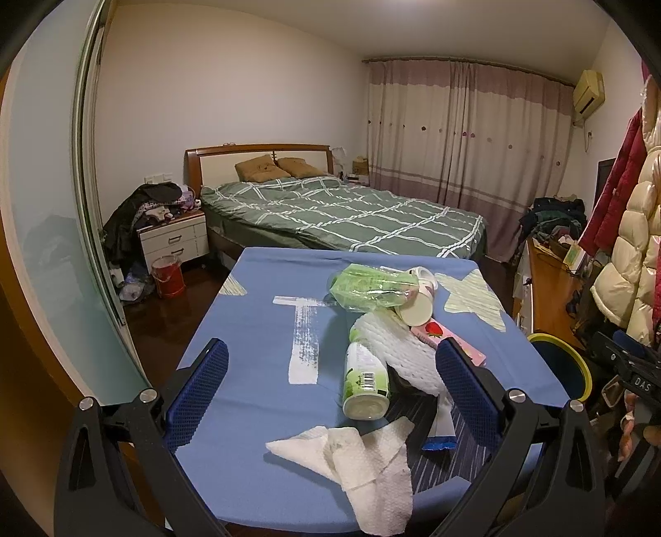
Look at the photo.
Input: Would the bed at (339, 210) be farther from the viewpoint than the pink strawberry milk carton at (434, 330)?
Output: Yes
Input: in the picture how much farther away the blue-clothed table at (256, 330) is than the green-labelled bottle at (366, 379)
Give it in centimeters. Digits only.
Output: 13.9
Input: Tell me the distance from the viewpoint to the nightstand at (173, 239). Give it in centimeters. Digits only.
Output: 173.1
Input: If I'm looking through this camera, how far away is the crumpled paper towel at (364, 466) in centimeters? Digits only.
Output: 19.2
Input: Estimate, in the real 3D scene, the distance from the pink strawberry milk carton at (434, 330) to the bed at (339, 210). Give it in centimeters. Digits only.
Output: 154.0
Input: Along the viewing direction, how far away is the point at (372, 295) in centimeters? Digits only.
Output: 35.9
